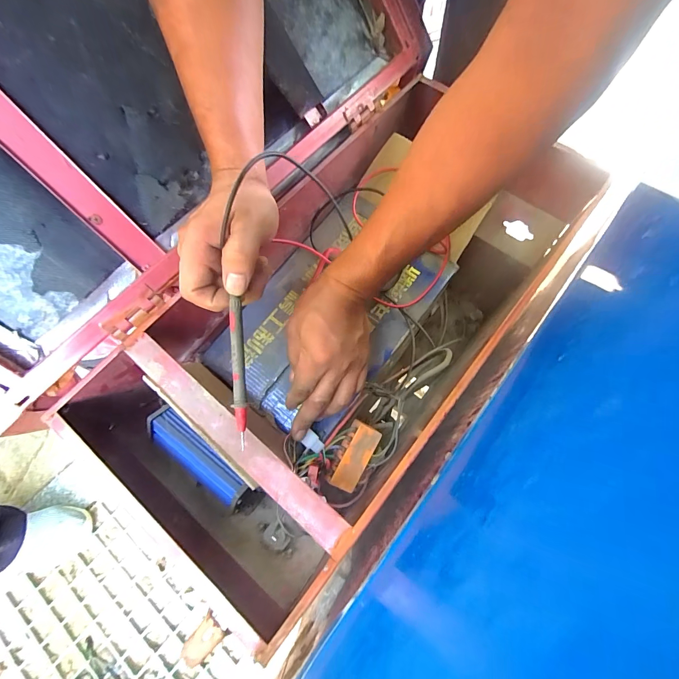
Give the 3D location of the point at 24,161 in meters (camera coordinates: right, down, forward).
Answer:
(-0.258, -0.145, 0.276)

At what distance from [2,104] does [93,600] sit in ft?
2.80

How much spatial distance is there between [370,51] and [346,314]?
1.160 ft

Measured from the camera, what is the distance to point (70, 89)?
286 mm

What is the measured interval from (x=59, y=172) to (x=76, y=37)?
111 millimetres

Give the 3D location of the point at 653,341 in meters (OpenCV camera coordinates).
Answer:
(0.374, 0.002, 0.414)

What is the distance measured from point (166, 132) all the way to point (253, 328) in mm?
224

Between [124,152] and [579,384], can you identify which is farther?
[579,384]

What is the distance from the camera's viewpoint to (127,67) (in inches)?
11.89

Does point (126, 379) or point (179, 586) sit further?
point (179, 586)

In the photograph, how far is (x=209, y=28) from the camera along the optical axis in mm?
272

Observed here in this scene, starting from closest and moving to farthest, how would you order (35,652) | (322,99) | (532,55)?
(532,55) < (322,99) < (35,652)

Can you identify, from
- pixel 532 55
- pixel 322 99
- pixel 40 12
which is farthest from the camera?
pixel 322 99

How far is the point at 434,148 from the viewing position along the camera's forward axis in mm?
262

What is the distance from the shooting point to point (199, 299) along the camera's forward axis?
0.922 ft

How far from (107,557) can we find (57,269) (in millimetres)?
698

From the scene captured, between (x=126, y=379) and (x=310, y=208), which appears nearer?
(x=126, y=379)

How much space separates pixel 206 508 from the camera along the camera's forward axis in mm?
364

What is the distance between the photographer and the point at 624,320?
1.454 feet

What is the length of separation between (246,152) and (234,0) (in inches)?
4.42

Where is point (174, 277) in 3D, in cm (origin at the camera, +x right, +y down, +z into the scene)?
(-16.4, -6.1, 33.6)

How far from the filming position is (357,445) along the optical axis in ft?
1.36

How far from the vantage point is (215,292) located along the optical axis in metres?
0.28
